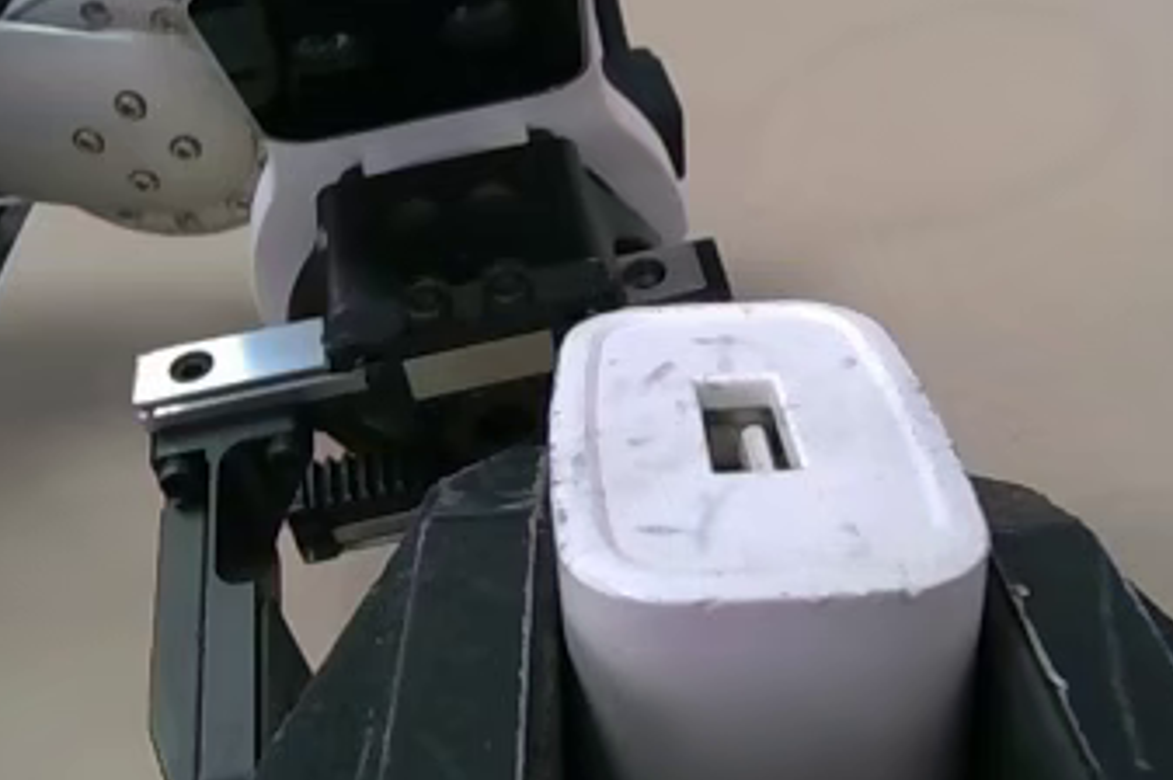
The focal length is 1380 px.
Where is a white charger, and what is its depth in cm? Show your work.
Position in the image: (767, 524)
Endpoints: (596, 736), (962, 731)
Size in pixels = sqrt((962 - 596)**2 + (736 - 731)**2) = 366 px
Physical size ~ 1.9 cm
Distance = focal length * physical size / size in pixels = 1380 * 1.9 / 366 = 7.2 cm
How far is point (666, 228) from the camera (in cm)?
20.9
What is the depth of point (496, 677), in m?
0.07
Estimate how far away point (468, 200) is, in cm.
18.0
